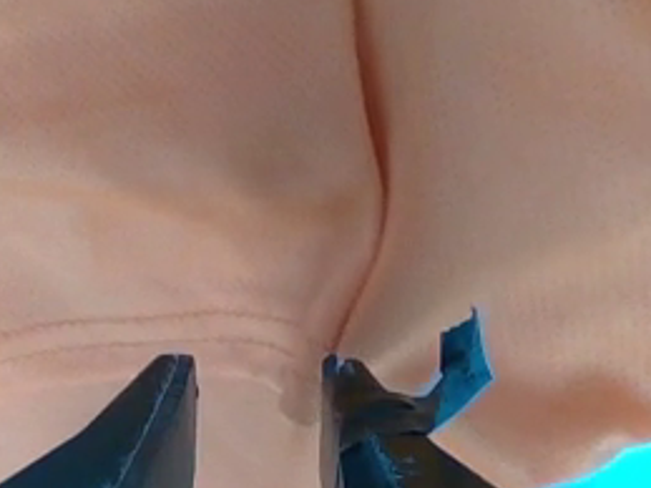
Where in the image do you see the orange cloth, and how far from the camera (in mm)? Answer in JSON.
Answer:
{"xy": [94, 36], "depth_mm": 166}

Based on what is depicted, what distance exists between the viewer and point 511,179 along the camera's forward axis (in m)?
0.16

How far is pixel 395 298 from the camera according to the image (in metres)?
0.17

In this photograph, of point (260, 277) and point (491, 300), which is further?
point (260, 277)

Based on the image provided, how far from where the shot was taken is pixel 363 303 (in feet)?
0.56

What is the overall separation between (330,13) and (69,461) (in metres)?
0.08

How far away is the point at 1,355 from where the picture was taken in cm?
22.0

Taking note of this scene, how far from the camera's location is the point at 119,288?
19.9 cm

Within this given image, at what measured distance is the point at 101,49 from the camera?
167 mm

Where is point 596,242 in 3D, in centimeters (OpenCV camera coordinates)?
(4.2, 0.0, 15.7)

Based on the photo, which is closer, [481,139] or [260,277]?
[481,139]

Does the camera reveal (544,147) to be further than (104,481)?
Yes

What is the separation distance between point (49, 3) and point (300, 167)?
5.1 cm

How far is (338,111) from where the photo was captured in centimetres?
16.2

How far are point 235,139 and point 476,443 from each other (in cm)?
6.9

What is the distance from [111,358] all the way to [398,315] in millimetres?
74

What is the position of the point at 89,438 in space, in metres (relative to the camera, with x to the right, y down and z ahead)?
(-0.025, 0.021, 0.104)

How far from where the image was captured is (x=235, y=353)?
0.662 ft
